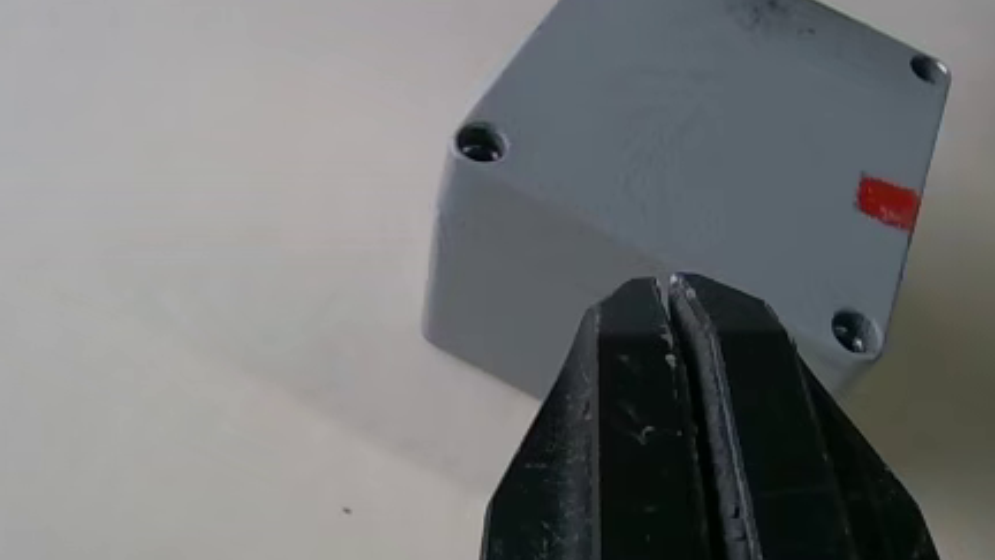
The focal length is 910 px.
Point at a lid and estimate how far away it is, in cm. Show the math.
Location: (724, 118)
Edge pixels: (533, 34), (912, 224)
Span in pixels = √((912 − 533)² + (224 − 34)²) = 424 px
Actual span ≈ 7.2 cm
Distance = focal length × actual span ÷ span in pixels = 910 × 7.2 ÷ 424 = 15.5 cm
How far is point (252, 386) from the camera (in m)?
0.17
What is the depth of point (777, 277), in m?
0.14
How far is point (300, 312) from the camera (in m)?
0.18
